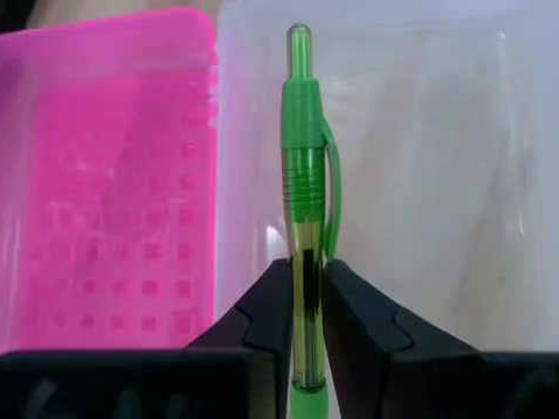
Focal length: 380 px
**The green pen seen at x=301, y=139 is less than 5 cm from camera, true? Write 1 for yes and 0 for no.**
0

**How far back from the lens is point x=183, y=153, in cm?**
Around 18.4 cm.

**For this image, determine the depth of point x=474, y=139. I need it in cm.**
Around 15.8 cm.

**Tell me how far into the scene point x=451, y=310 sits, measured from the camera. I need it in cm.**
Around 15.1 cm.

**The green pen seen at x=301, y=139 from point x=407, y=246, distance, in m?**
Around 0.087 m.

